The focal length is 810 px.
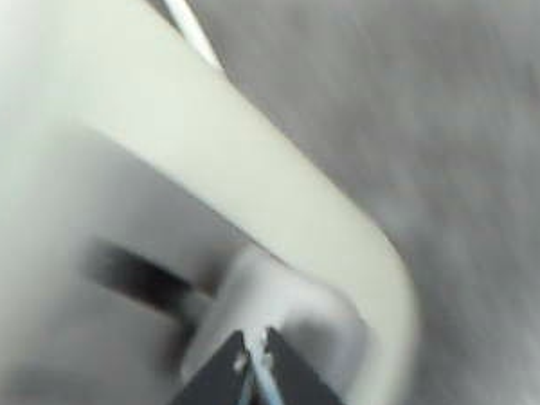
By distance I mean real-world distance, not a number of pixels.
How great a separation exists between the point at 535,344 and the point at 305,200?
9.5 cm

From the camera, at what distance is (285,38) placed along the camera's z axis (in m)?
0.334

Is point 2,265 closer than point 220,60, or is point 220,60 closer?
point 2,265

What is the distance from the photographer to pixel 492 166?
262 mm

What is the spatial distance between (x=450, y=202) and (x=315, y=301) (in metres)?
0.103

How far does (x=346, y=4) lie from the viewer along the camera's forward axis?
32.3 centimetres

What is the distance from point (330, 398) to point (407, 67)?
209 mm

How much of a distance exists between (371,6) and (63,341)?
0.736 ft

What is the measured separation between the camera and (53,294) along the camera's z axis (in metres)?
0.123

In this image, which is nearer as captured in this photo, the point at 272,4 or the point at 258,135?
the point at 258,135

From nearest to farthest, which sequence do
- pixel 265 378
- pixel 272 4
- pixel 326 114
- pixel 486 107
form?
pixel 265 378 → pixel 486 107 → pixel 326 114 → pixel 272 4

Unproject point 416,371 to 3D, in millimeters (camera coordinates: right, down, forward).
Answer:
(45, 51, 248)

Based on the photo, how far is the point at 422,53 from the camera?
0.294 meters

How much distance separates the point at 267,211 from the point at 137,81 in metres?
0.044

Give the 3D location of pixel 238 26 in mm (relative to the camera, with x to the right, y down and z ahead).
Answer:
(-14, -77, 352)

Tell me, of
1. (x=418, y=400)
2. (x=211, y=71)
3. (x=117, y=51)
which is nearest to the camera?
(x=117, y=51)

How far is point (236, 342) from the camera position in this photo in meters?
0.123

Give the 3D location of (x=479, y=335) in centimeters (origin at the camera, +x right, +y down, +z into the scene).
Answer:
(6.2, 4.0, 24.3)

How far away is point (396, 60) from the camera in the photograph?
29.9 cm

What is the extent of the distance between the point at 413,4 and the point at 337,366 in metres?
0.167

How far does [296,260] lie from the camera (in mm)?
174

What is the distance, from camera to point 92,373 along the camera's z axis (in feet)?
0.437

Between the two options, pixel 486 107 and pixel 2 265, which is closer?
pixel 2 265
